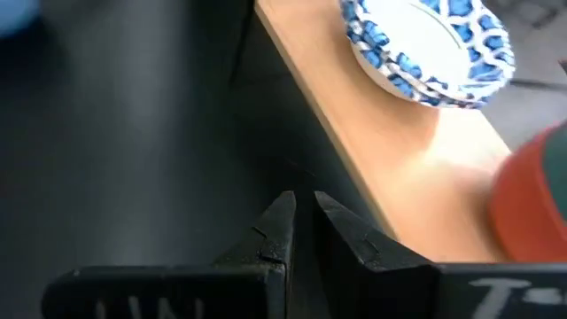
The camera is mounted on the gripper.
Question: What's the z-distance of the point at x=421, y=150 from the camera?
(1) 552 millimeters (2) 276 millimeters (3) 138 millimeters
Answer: 2

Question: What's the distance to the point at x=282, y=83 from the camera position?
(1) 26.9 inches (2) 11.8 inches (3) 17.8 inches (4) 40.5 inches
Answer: 3

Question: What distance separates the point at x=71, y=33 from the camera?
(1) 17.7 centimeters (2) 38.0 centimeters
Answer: 2

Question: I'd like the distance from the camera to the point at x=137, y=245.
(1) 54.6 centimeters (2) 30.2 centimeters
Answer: 2

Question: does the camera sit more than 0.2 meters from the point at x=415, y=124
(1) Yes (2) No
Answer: 1

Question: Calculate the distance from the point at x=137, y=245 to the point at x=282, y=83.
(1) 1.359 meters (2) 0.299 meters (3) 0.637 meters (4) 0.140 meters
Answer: 2

